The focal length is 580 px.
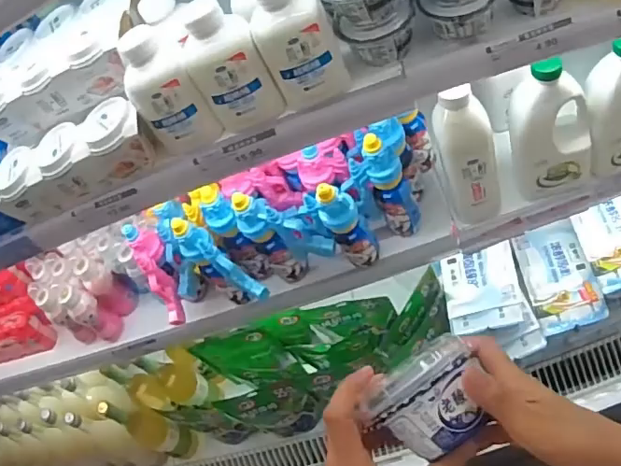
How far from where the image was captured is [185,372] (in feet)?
3.79

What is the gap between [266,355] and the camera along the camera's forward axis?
113.7 cm

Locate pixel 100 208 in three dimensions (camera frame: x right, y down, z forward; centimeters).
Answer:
(-25.9, -2.6, 66.8)

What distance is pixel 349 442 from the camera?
0.37m

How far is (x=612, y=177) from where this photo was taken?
2.609ft

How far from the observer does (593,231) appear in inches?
36.91

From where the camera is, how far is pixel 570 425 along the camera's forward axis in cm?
33.0

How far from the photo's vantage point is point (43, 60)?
1.920 ft

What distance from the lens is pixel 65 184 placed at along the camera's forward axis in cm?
63.7

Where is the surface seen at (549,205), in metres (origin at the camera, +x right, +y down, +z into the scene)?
(0.360, -0.040, 0.819)

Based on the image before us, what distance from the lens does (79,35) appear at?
1.912 feet
